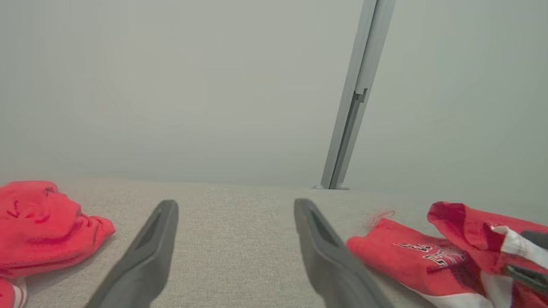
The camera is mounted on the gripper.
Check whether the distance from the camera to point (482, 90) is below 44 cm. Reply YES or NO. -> NO.
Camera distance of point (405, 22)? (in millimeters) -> 699 mm.
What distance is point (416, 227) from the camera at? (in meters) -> 0.405 m.
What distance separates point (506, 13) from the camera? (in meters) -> 0.722 m.
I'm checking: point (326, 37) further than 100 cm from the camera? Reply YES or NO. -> NO.
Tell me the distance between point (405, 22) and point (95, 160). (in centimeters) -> 76.8 cm.
